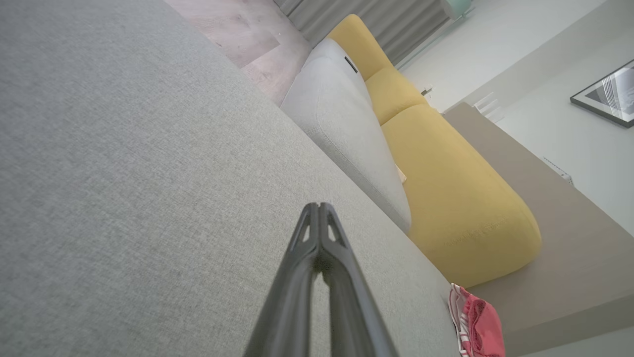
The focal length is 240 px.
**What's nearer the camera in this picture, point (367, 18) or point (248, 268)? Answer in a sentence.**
Measured from the camera, the closer of point (367, 18) and point (248, 268) is point (248, 268).

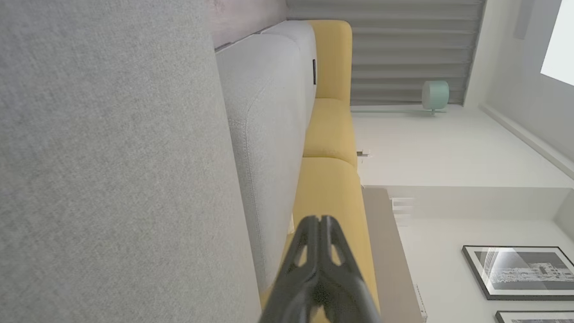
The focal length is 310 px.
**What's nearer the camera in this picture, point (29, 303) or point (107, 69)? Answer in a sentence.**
Measured from the camera, the closer of point (29, 303) and point (107, 69) is point (29, 303).

